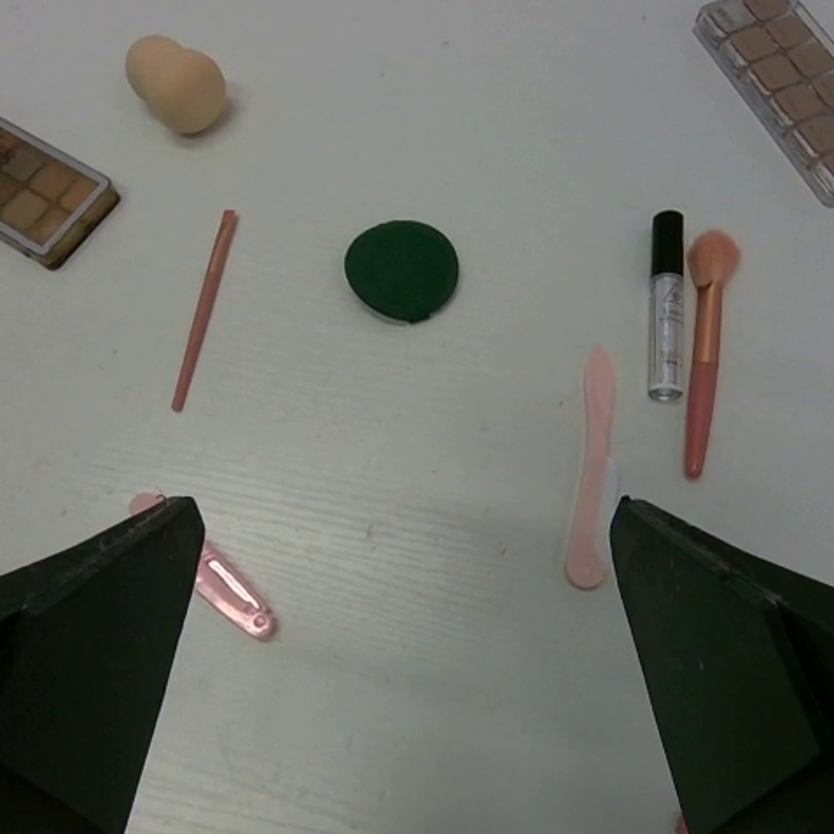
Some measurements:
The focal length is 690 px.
[request] If someone named the wrong side of the sponge for the green compact from the camera's view, which side would the error say: left or right?
(a) left
(b) right
[reply] (a)
[request] If you read the image row by row starting at the bottom edge, which of the black cap seen at (667, 243) or the pink clip comes up first?
(a) the black cap
(b) the pink clip
[reply] (b)
[request] Does moving the black cap seen at (667, 243) rightward, as the camera sees it, eat into the gap between it and the pink clip?
(a) yes
(b) no
[reply] (b)
[request] If the right side of the image is trimmed away right up to the gripper, is the pink clip removed?
(a) no
(b) yes
[reply] (a)
[request] To swap the sponge and the green compact, which way should someone at the camera slide the green compact, left or right?
(a) right
(b) left
[reply] (b)
[request] To grab the black cap seen at (667, 243), should the gripper head right or left in the camera's view?
(a) left
(b) right
[reply] (b)
